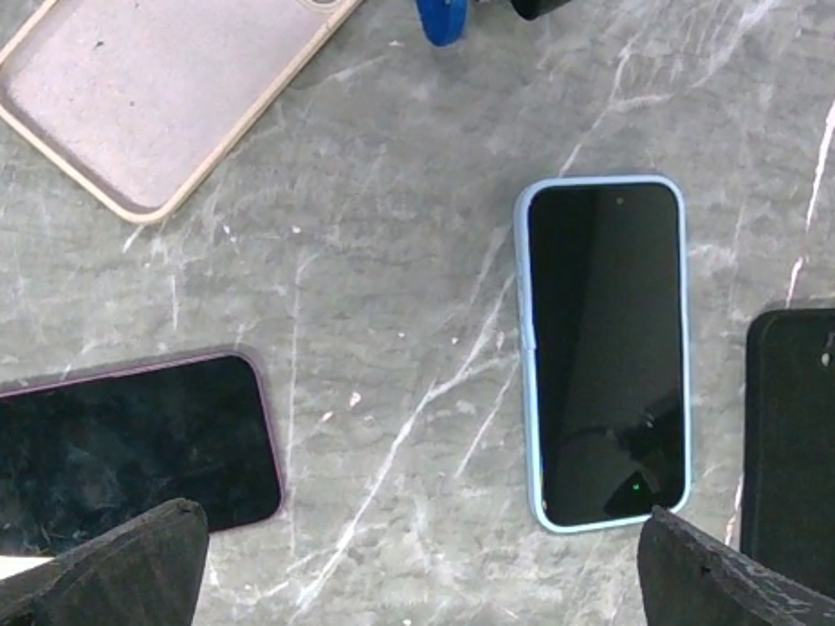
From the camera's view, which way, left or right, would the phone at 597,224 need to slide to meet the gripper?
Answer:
Left
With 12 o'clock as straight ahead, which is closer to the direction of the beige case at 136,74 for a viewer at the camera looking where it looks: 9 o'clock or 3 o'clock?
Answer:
9 o'clock
